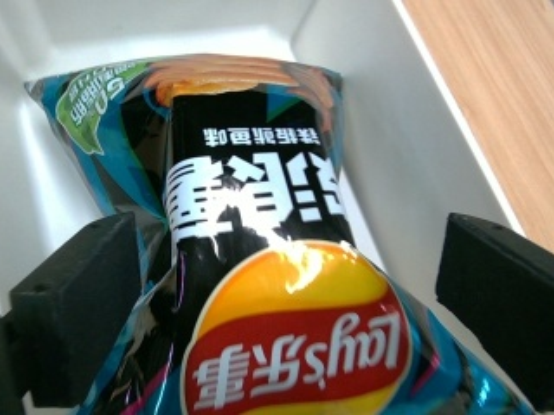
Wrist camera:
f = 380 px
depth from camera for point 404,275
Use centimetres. 22.2 cm
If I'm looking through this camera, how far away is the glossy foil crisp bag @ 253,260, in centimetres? 8.9 cm
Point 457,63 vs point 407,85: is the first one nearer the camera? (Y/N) N
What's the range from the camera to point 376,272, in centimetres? 9.8 cm
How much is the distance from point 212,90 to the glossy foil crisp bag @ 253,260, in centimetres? 5.6 cm
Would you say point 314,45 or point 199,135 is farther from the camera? Point 314,45
